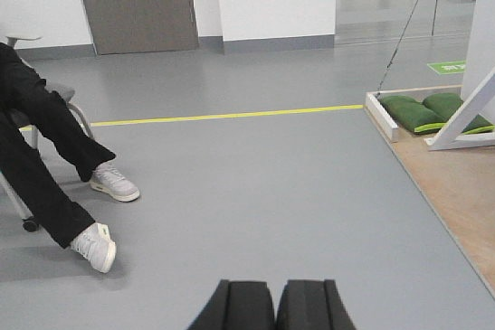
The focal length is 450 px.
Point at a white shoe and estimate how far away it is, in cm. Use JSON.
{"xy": [93, 243], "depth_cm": 147.6}
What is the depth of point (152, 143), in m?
2.391
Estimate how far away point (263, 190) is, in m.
1.922
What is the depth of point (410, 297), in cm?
134.8
